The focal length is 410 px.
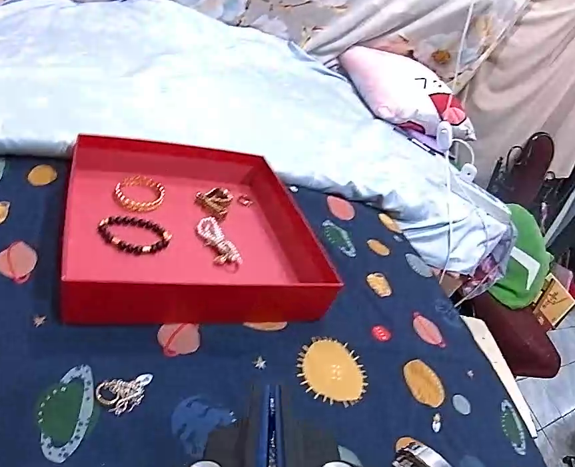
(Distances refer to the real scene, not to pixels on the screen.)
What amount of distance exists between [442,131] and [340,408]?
0.66 meters

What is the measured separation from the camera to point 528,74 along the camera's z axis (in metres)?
1.19

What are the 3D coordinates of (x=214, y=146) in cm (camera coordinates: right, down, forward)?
(-9.7, -11.8, 54.1)

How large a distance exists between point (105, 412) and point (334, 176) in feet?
1.55

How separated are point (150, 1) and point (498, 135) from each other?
1224 mm

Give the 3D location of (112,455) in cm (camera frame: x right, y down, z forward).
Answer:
(-11.2, 13.9, 21.6)

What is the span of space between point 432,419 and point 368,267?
216 mm

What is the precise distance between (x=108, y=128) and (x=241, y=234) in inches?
8.73

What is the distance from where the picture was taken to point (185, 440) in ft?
0.81

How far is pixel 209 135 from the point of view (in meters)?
0.56

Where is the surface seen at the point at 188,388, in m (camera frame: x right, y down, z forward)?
(-0.073, 0.114, 0.282)

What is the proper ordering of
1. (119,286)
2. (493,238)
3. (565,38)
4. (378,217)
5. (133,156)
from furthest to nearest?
(565,38)
(493,238)
(378,217)
(133,156)
(119,286)

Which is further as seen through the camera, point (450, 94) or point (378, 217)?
point (450, 94)

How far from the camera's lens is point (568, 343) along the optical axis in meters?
2.41

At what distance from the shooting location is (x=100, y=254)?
352mm

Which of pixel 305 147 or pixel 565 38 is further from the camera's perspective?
pixel 565 38

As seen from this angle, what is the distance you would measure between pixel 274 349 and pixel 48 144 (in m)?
0.34

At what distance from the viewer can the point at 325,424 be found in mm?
302

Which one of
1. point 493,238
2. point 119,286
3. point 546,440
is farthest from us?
point 546,440

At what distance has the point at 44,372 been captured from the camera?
0.24m

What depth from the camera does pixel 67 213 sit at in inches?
12.18

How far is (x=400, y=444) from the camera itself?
1.018 ft

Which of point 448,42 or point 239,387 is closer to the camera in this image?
point 239,387
